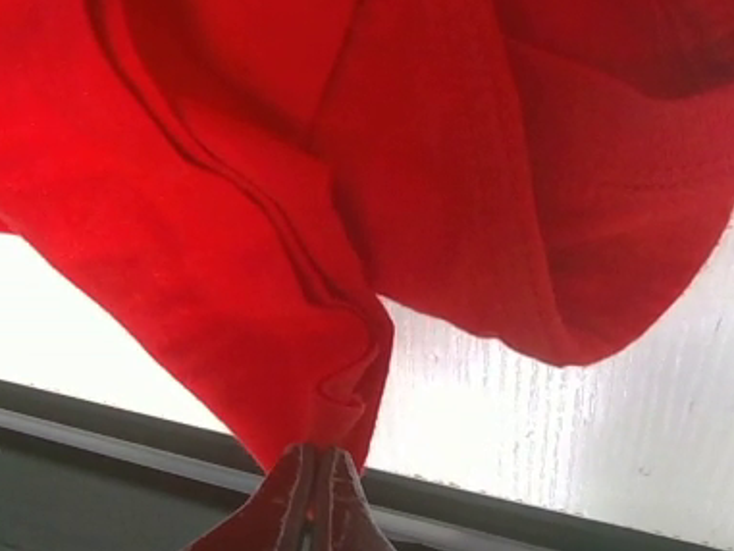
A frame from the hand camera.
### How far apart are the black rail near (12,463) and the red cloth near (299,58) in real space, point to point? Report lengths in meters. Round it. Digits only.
0.25

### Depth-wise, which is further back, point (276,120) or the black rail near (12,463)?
black rail near (12,463)

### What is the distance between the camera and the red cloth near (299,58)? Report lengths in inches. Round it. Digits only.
6

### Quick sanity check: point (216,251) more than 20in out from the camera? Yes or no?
No.

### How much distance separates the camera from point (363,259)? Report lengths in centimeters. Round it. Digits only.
17

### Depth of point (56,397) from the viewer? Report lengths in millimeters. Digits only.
294

